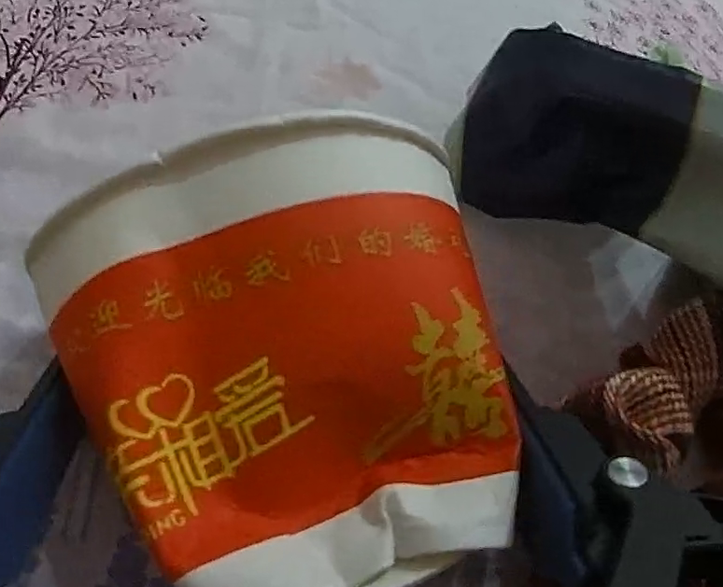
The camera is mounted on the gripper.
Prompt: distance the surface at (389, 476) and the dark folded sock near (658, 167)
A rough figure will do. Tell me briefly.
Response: Estimated: 92 millimeters.

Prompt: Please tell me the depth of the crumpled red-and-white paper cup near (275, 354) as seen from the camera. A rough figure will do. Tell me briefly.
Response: Close to 88 millimeters.

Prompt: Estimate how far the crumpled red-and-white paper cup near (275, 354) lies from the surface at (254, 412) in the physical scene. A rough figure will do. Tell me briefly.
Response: ~10 millimeters

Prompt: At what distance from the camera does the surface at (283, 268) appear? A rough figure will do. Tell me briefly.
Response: Close to 91 millimeters.

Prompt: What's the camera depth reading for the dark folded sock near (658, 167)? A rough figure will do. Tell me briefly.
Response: Close to 120 millimeters.

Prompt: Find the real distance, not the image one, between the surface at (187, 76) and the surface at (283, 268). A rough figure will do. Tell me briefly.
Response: Estimated: 108 millimeters.

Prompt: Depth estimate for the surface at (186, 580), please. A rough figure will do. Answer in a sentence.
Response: The camera is 75 millimeters from the surface at (186, 580).

